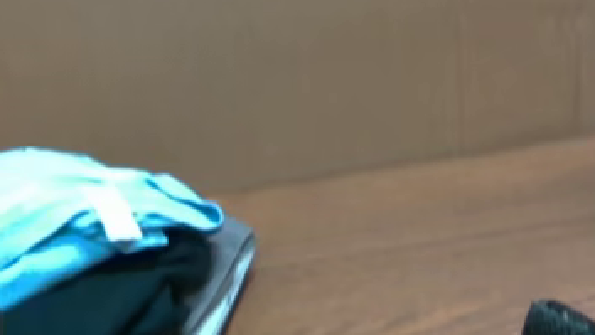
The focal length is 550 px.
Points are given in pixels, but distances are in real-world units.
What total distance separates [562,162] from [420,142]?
0.503ft

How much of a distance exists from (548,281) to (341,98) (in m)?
0.289

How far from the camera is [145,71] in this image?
1.945 feet

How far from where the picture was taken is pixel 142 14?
0.565m

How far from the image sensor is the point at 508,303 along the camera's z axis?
431 millimetres

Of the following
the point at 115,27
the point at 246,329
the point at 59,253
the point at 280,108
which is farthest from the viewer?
the point at 280,108

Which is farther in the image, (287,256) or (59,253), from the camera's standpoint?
(287,256)

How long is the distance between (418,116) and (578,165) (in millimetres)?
176

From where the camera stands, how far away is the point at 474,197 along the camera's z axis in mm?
578

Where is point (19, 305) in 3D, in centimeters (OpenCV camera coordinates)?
(-15.9, 7.9, 30.9)

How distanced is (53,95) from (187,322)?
13.43 inches

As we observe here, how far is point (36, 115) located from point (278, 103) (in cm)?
27.6

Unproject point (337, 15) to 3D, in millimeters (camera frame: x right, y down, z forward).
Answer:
(43, -165, 588)

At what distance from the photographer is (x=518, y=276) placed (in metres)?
0.457

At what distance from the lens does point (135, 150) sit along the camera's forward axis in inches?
24.87

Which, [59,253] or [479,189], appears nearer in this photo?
[59,253]

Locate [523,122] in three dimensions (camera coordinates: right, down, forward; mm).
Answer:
(269, -56, 668)

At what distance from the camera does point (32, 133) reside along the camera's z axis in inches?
24.06

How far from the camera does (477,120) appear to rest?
660mm

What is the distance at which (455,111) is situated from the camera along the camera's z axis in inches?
25.66

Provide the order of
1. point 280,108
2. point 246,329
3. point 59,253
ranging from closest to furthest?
point 59,253
point 246,329
point 280,108

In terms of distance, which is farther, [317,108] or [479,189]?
[317,108]

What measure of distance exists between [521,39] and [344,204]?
0.276 m
